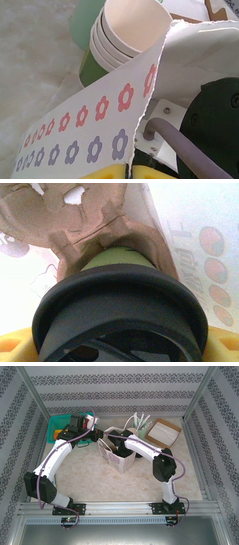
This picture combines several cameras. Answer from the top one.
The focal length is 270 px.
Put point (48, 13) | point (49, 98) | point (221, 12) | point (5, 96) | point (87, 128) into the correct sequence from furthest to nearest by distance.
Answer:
point (221, 12)
point (48, 13)
point (49, 98)
point (5, 96)
point (87, 128)

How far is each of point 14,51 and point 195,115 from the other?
0.325 m

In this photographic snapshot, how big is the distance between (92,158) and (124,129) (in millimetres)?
24

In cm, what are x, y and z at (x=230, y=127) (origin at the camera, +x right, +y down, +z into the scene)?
(4.5, 1.5, 10.7)

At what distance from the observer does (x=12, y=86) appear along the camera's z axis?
0.366 m

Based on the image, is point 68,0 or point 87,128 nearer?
point 87,128

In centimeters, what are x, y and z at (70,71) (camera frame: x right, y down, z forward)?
(-7.5, -2.8, 41.1)

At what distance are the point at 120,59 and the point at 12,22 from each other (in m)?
0.210

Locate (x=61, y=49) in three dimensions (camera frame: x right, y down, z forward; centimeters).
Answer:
(-9.1, -6.3, 41.9)

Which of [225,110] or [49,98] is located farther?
[49,98]

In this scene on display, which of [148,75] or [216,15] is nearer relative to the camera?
[148,75]

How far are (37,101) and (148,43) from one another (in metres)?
0.172

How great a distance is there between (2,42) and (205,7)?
1.426ft

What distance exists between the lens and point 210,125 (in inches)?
4.68

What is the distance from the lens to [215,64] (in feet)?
0.520

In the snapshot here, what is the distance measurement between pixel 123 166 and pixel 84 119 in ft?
0.208

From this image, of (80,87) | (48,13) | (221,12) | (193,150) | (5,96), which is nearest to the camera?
(193,150)

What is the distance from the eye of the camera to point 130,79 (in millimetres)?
119

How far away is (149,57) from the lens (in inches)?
4.43

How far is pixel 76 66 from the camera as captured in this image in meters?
0.418

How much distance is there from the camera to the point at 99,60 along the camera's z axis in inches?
12.24

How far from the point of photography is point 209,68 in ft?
0.533

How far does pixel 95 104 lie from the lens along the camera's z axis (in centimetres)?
14.2
